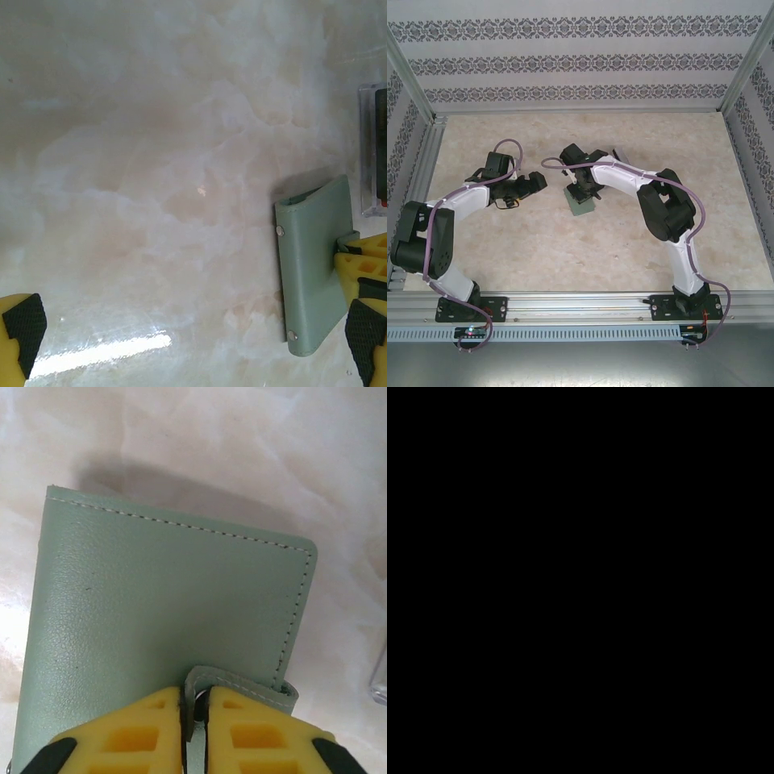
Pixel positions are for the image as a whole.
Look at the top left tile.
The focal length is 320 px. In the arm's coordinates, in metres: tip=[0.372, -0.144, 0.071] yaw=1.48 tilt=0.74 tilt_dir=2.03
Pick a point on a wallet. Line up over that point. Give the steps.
Wallet: pixel (313, 266)
Spot straight below the gripper: (115, 264)
Offset right in the picture ≈ 0.122 m
Offset up in the picture ≈ -0.019 m
Picture right, in the arm's axes = (cos(yaw), sin(yaw)) = (cos(1.48), sin(1.48)) = (0.091, 0.996)
Picture up, in the arm's axes = (-sin(yaw), cos(yaw)) = (-0.996, 0.091)
Move = offset right · picture right + offset up · picture up = 0.122 · (0.091, 0.996) + (-0.019) · (-0.996, 0.091) = (0.030, 0.120) m
Target = tip + move = (0.372, -0.144) + (0.030, 0.120) = (0.402, -0.024) m
Length of the move = √(0.030² + 0.120²) = 0.124 m
Already lined up (within 0.02 m)? 0.124 ≥ 0.02, so no
